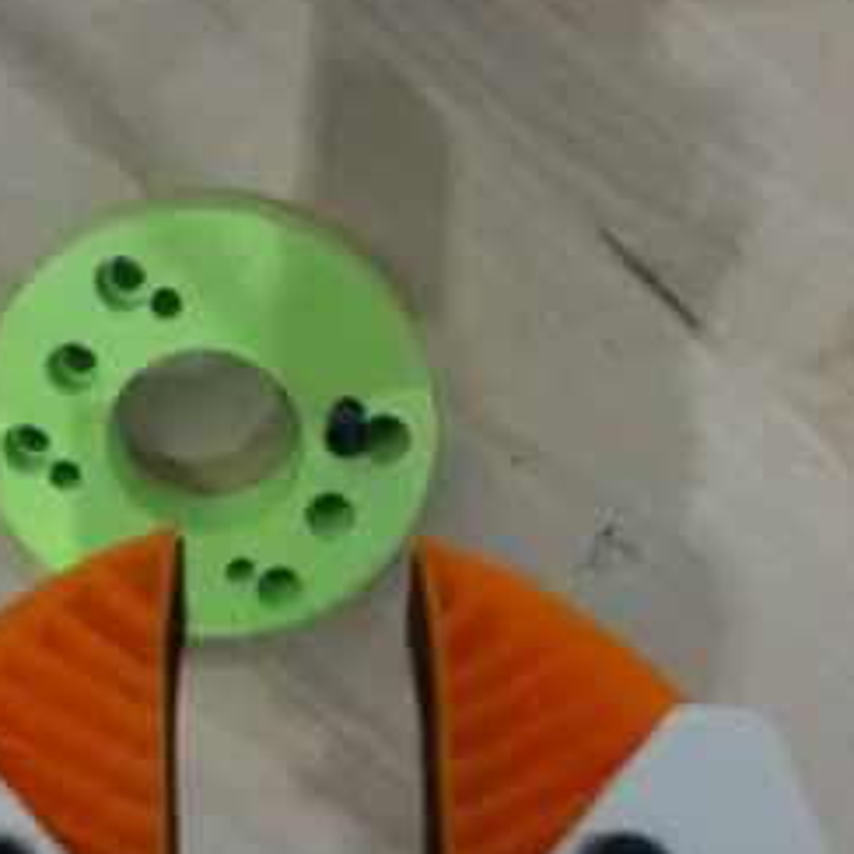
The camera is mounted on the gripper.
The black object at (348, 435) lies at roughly 9.5 inches from the camera.
